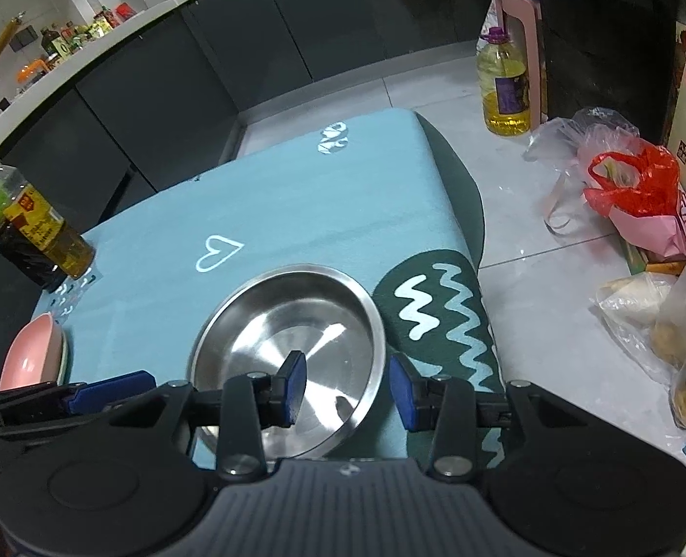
(1) Is the spot at pixel (180, 163) or is the spot at pixel (619, 86) the farther one from the camera?
Solution: The spot at pixel (180, 163).
(2) Please report the distance between the lens and the spot at pixel (165, 337).
Solution: 272 millimeters.
(3) Where along the depth axis is the spot at pixel (255, 21), counting from the camera?
Solution: 1221 millimeters.
(4) I'm wondering how far the spot at pixel (619, 86) is from the spot at pixel (165, 337).
Solution: 955 millimeters.
